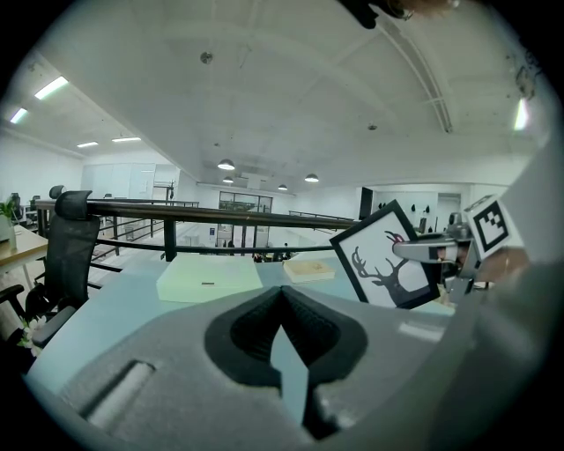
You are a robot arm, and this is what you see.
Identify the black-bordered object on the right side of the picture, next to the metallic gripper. It is a framed picture of a deer's head with antlers.
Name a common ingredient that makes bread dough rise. Yeast
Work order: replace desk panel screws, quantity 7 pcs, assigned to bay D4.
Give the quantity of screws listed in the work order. 7 pcs
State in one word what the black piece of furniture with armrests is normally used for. Sitting
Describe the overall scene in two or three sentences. A wide fisheye view shows a bright, white-walled indoor space with ceiling lights and a dark railing. In front is a pale blue table holding a light green box-like object and a small yellowish one, with a gripper's dark fingers at the bottom. A second gripper on the right is by a framed picture of a deer.
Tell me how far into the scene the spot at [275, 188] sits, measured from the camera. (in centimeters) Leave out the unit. 691
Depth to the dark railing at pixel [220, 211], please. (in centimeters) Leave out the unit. 68
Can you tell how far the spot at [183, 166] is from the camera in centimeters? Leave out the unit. 347
